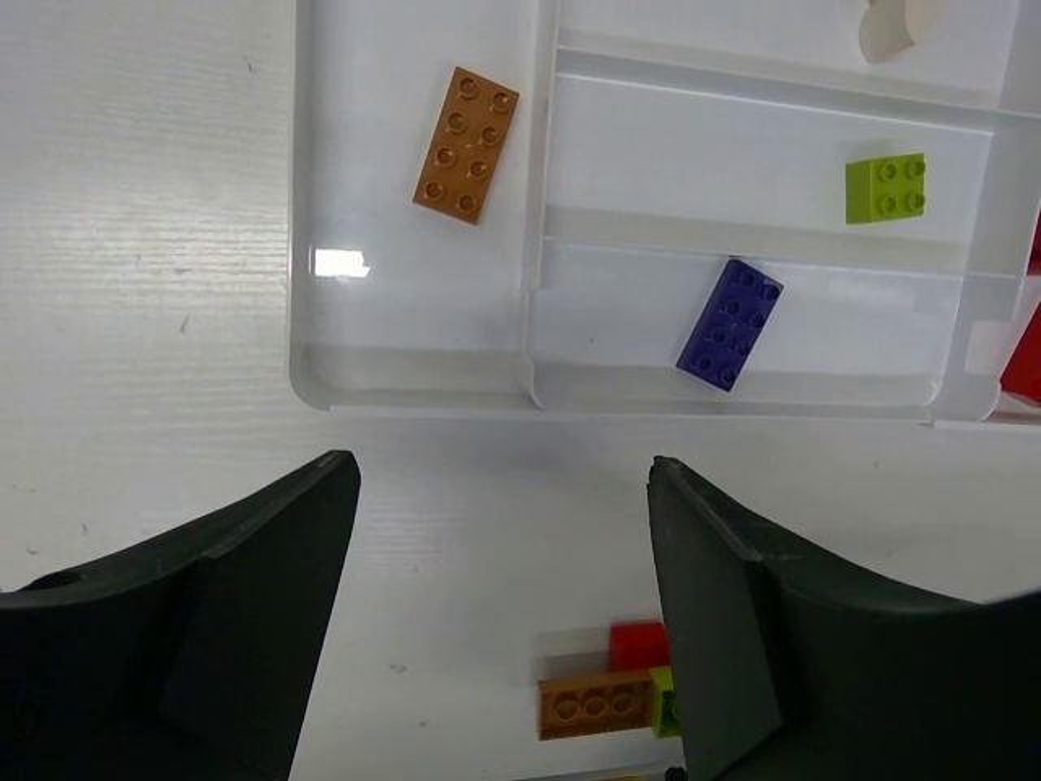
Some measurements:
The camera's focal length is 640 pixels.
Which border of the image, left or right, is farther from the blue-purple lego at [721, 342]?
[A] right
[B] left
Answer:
B
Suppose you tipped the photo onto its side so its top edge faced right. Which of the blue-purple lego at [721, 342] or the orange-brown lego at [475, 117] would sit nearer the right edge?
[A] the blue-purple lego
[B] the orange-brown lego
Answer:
B
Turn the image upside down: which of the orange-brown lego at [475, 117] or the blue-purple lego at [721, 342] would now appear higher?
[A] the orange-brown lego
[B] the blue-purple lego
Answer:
B
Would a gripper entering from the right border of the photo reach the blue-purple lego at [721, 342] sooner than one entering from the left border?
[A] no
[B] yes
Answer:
B
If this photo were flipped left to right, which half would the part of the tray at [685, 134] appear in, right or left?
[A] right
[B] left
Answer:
B
